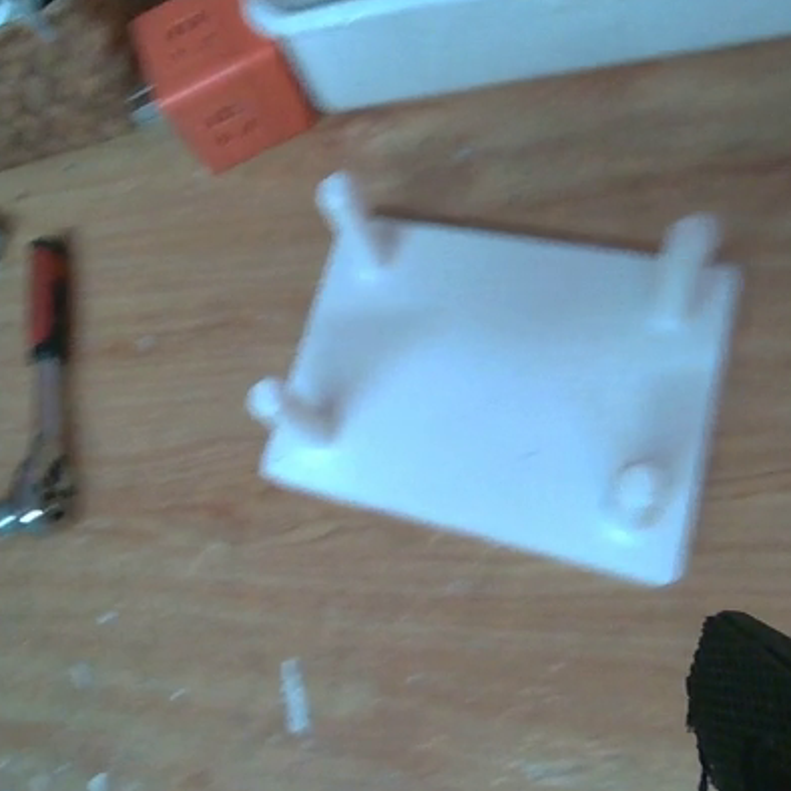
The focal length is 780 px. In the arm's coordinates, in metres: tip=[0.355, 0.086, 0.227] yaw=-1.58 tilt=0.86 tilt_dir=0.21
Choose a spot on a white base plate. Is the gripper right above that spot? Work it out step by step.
White base plate: at (480, 378)
Spot straight below the gripper: (480, 672)
Gap right in the picture ≈ 0.010 m
Gap up in the picture ≈ 0.108 m
Picture right, in the arm's axes = (cos(yaw), sin(yaw)) = (cos(-1.58), sin(-1.58)) = (-0.009, -1.000)
Picture up, in the arm's axes = (-sin(yaw), cos(yaw)) = (1.000, -0.009)
Move = gap right × picture right + gap up × picture up = 0.010 × (-0.009, -1.000) + 0.108 × (1.000, -0.009) = (0.108, -0.011) m
Target = tip + move = (0.355, 0.086) + (0.108, -0.011) = (0.463, 0.075) m
Distance to move = √(0.108² + (-0.011)²) = 0.109 m
Lined up (within 0.02 m)? 0.109 ≥ 0.02, so no
